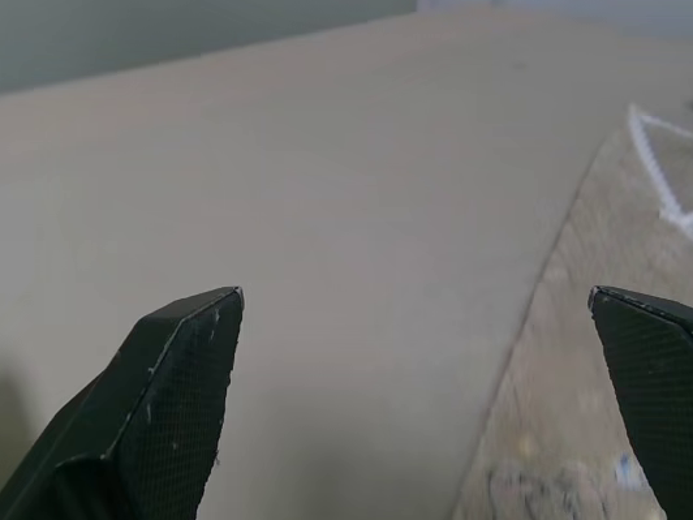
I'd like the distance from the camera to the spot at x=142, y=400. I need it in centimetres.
Somewhere near 6.3 centimetres.
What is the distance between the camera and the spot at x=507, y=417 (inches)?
Roughly 7.7 inches.
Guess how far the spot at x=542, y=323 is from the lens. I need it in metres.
Around 0.237 metres.
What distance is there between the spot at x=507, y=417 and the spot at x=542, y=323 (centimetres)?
It comes to 6.1 centimetres.
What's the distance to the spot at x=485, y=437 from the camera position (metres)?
The camera is 0.189 metres from the spot at x=485, y=437.
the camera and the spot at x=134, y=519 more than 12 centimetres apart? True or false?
false
